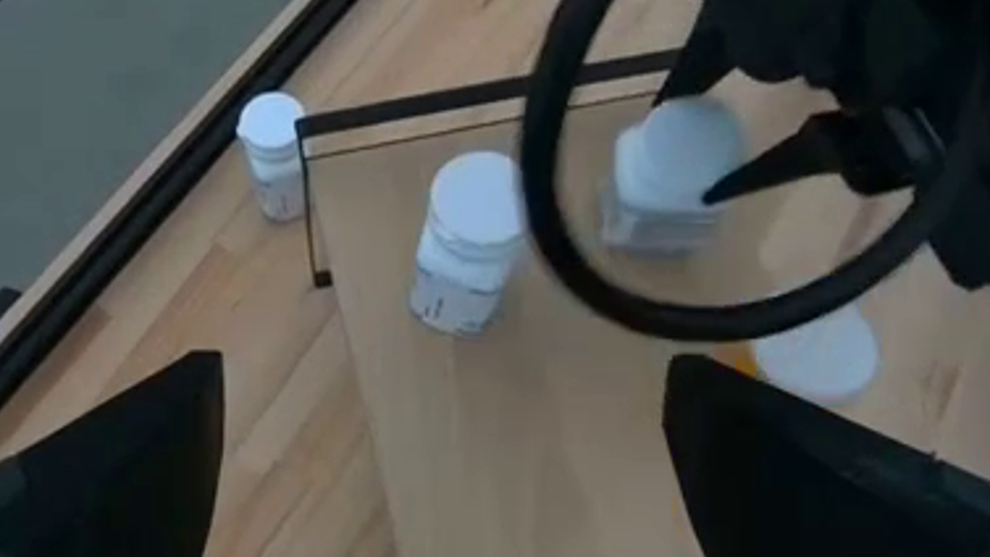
Question: If the white cap seen at x=817, y=361 were knocked straight sideways toward the closer of the photo's left and right edges, which edge would it head for, right or left?
Answer: right

Question: Wiping the photo from its right edge toward its left edge, which gets reached sooner, the white bottle seen at x=473, y=227 or the white cap seen at x=817, y=361?
Answer: the white cap

